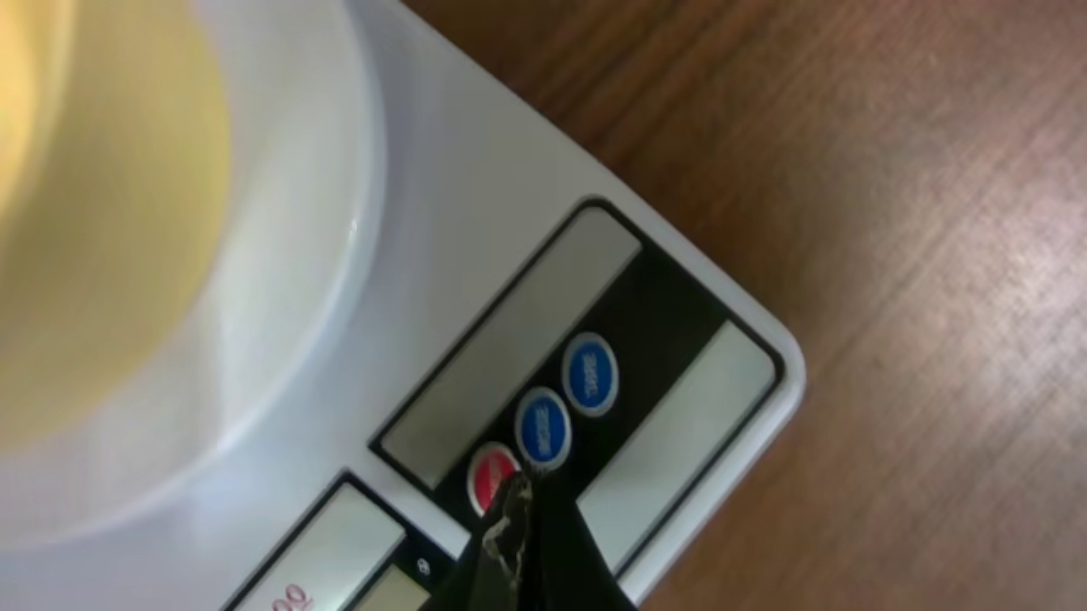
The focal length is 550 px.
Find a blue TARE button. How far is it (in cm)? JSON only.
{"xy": [590, 367], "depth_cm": 11.1}
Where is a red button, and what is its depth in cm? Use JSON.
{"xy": [493, 467], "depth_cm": 10.9}
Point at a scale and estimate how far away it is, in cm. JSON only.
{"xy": [552, 341], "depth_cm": 11.1}
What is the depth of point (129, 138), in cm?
9.7
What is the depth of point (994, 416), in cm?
12.6
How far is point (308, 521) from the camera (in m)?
0.107
